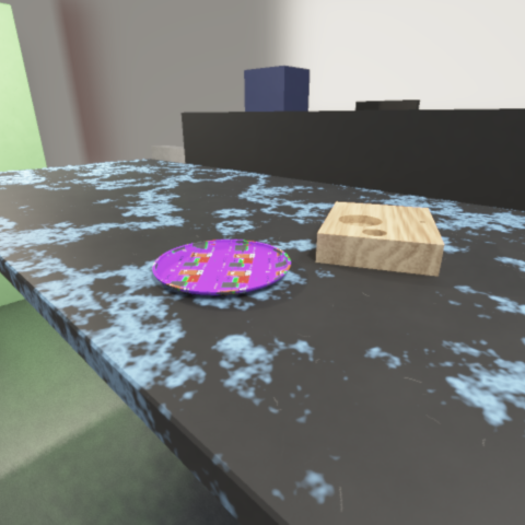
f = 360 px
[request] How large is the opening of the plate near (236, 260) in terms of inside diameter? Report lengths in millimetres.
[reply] About 139 mm.
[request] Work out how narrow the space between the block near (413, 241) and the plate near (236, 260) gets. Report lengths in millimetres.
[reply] About 33 mm.
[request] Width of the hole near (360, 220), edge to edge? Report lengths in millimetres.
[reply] About 53 mm.
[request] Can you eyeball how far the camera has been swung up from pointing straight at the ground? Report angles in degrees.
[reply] About 68°.
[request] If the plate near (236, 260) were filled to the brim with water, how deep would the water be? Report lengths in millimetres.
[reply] About 8 mm.
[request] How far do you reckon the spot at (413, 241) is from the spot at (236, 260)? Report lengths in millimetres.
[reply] About 189 mm.
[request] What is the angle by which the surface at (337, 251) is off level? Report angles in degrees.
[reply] About 90°.
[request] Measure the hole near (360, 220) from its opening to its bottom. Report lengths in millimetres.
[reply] About 11 mm.
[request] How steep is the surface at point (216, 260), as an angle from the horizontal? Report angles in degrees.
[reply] About 0°.
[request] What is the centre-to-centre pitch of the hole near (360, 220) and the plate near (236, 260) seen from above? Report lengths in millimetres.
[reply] About 178 mm.
